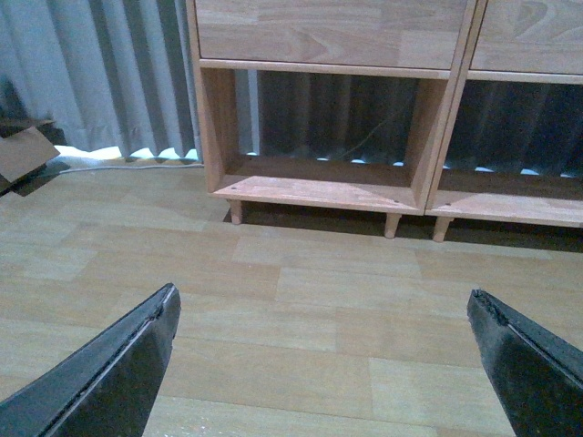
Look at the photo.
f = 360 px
> What's the camera depth reading for point (x=322, y=45)?
A: 0.77 meters B: 0.28 meters C: 0.47 meters D: 1.26 meters
A: 0.77 meters
> What depth does the camera see point (x=160, y=340) at?
A: 0.13 meters B: 0.09 meters
B: 0.09 meters
> camera to point (x=289, y=155) distance pls
A: 1.86 meters B: 0.77 meters C: 2.90 meters D: 1.19 meters
D: 1.19 meters
> From the camera's point of view, which is nearer: point (x=25, y=389) or point (x=332, y=183)?
A: point (x=25, y=389) B: point (x=332, y=183)
A: point (x=25, y=389)
> Give the depth of point (x=480, y=251) relative to the camera.
A: 0.28 meters B: 0.54 meters C: 1.92 meters D: 1.02 meters
D: 1.02 meters
> Say the depth of point (x=180, y=255).
A: 0.98 meters B: 1.42 meters
A: 0.98 meters
> Taking depth into account, what's the distance between point (x=289, y=155) and point (x=25, y=389)?
A: 1.16 meters B: 2.04 meters
A: 1.16 meters
